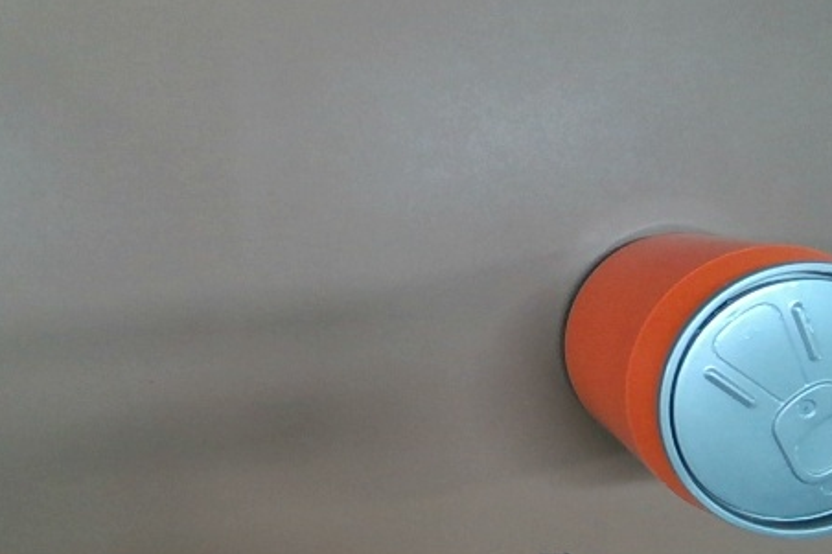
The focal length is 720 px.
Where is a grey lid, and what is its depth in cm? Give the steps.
Location: (803, 398)
Endpoints: (802, 264), (802, 532)
Span in pixels = 532 - 264 = 268 px
Physical span ~ 16.4 cm
Distance = focal length * physical span / span in pixels = 720 * 16.4 / 268 = 44.1 cm
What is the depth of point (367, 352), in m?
0.622
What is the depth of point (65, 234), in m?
0.611
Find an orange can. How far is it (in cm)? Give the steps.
Location: (770, 378)
Endpoints: (690, 502), (817, 248)
Span in pixels = sqrt((817 - 690)**2 + (502 - 248)**2) = 284 px
Physical span ~ 16.8 cm
Distance = focal length * physical span / span in pixels = 720 * 16.8 / 284 = 42.6 cm
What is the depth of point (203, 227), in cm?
60.8
